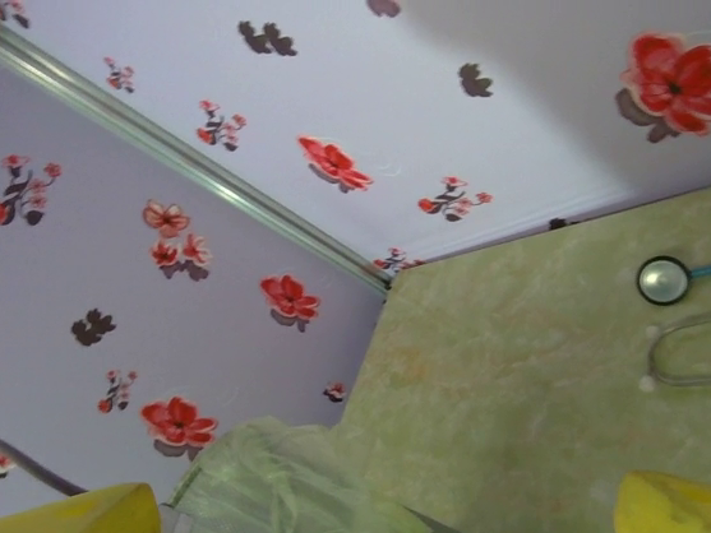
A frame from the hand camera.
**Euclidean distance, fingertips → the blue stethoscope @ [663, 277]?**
17.4 inches

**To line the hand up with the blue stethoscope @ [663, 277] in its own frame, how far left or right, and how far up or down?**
right 10.1 inches, down 3.6 inches

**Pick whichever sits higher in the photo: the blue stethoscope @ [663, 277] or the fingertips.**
the blue stethoscope @ [663, 277]

